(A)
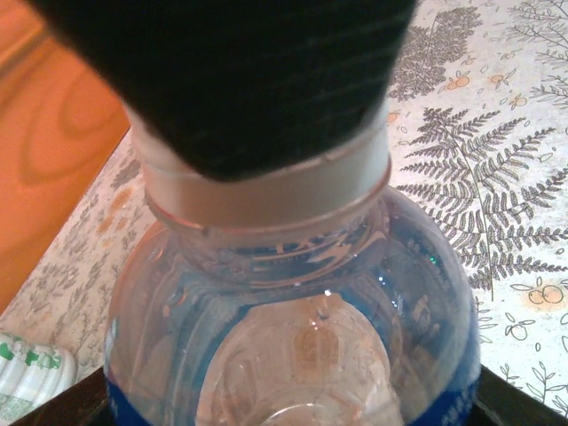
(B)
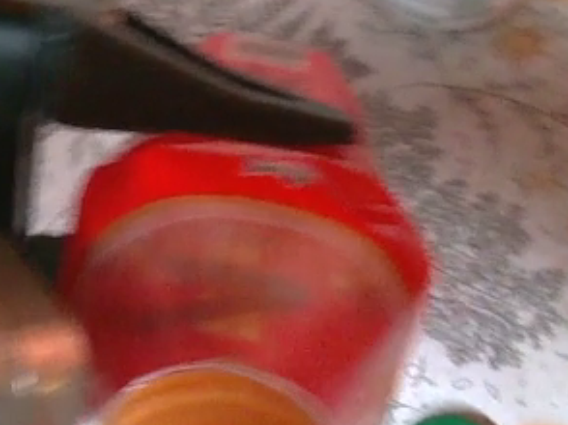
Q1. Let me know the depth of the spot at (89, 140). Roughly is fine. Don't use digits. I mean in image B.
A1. three hundred ninety-four millimetres

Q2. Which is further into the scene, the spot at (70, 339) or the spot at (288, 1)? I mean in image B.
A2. the spot at (288, 1)

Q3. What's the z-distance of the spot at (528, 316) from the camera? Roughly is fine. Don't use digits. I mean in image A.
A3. one hundred fifty-eight millimetres

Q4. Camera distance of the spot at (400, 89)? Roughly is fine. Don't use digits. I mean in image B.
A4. three hundred seventy-four millimetres

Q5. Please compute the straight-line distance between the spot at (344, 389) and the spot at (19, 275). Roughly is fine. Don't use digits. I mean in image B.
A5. fifty-one millimetres

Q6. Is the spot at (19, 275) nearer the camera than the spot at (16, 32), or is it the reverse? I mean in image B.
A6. the spot at (19, 275)

